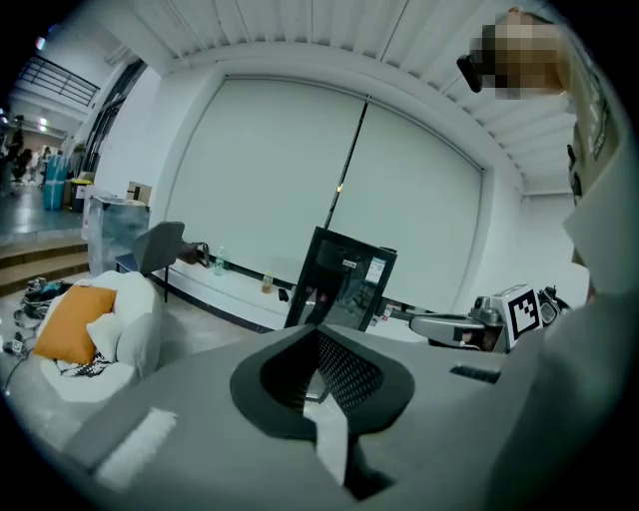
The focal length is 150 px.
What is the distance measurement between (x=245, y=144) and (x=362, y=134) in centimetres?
114.3

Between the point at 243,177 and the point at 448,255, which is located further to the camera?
the point at 448,255

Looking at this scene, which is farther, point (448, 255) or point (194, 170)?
point (448, 255)

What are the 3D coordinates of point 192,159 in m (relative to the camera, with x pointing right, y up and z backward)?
(-1.314, 0.971, -1.159)

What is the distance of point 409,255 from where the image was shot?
139.4 centimetres

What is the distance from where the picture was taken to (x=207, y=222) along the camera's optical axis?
1263 millimetres

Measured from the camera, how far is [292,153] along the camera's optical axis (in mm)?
1219

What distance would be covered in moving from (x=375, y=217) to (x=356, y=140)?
777mm

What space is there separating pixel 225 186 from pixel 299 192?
713mm

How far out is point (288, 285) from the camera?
1453 millimetres

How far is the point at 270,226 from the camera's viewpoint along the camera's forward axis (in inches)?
51.21

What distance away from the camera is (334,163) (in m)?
1.249

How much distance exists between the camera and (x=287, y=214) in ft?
4.245

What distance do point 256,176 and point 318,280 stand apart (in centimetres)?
115.2

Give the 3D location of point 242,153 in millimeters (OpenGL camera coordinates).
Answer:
(-713, 933, -1192)

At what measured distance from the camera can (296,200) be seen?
1.281 m

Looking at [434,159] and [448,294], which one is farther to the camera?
[448,294]

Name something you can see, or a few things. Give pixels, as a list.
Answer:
- white seat (125, 333)
